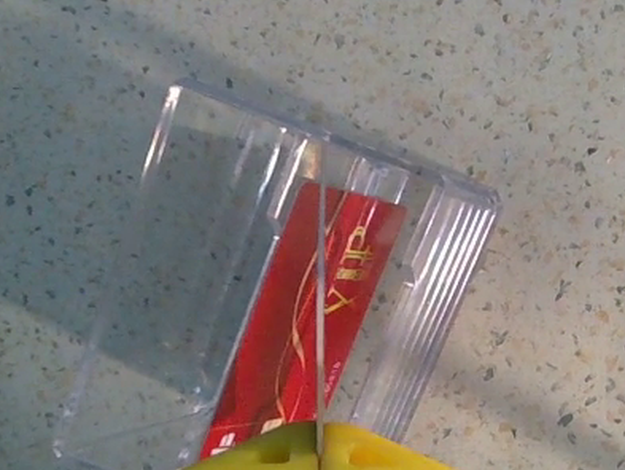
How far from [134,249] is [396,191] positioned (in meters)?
0.10

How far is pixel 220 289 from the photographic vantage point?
21.3 centimetres

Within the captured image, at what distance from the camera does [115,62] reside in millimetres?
215

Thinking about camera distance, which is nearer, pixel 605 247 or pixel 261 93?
pixel 605 247

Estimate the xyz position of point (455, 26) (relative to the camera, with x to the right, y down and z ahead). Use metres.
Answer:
(0.044, -0.064, 0.188)

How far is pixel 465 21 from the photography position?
188 mm

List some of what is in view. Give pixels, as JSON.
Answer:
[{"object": "thin credit card", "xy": [320, 265]}, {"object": "red credit card", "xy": [282, 348]}, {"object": "clear plastic box", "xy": [207, 252]}]

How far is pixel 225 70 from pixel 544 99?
102 millimetres

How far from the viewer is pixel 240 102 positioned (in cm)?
20.6

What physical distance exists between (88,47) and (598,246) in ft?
0.60

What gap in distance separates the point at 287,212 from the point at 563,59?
0.317 ft

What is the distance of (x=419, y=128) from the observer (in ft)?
0.63

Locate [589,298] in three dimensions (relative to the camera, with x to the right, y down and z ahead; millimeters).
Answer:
(83, 19, 185)

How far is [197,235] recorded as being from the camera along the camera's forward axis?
0.21m

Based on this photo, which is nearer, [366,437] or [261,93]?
[366,437]

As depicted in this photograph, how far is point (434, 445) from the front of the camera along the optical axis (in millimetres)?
200

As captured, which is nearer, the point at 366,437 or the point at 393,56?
the point at 366,437

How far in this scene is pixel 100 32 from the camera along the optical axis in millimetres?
216
